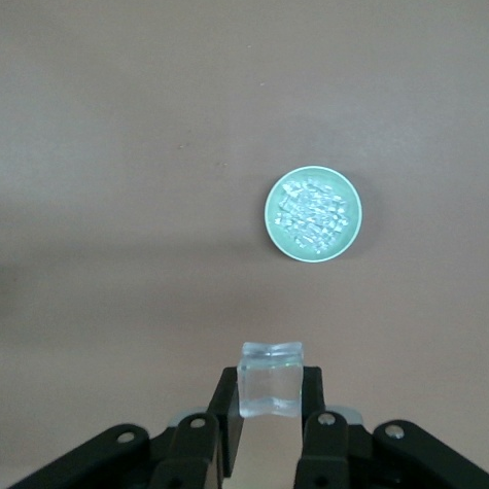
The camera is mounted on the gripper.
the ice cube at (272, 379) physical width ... 2cm
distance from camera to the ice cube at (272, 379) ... 14cm
